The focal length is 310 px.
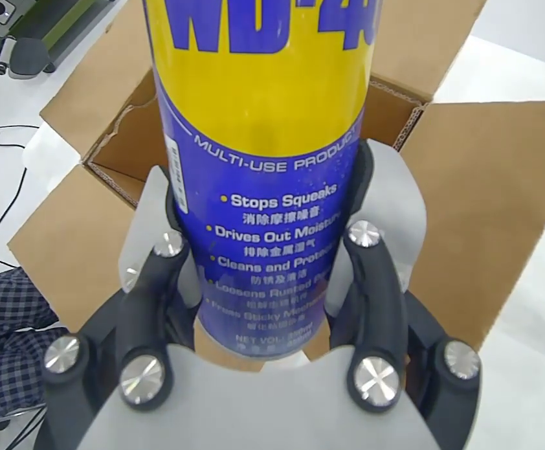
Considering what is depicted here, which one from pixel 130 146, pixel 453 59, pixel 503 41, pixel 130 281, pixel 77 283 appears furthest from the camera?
pixel 503 41

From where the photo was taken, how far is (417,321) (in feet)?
0.28

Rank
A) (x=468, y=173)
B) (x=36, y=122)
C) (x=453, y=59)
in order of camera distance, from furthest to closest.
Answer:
(x=36, y=122) → (x=453, y=59) → (x=468, y=173)

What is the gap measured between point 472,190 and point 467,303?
69mm

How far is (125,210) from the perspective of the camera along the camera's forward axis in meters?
0.33

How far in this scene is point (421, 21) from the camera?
0.25 m

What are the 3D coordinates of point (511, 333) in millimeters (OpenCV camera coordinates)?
(265, 122, 356)

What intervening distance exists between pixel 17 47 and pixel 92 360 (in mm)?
461

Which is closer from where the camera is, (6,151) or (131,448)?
(131,448)

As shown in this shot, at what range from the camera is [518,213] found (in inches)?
6.49

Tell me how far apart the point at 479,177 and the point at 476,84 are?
0.977ft

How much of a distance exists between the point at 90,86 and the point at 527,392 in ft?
2.07

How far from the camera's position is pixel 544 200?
15.8 cm

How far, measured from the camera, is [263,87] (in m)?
0.06

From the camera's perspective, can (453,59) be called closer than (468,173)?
No

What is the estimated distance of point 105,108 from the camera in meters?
0.36

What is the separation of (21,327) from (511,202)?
95.5 cm

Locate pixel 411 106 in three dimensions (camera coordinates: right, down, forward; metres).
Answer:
(0.126, -0.106, 0.268)

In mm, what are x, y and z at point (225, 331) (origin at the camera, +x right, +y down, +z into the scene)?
(-19, 40, 124)

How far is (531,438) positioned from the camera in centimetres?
34.0

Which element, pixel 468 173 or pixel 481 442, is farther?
pixel 481 442

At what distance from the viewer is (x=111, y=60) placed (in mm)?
371

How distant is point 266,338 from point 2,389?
32.86 inches
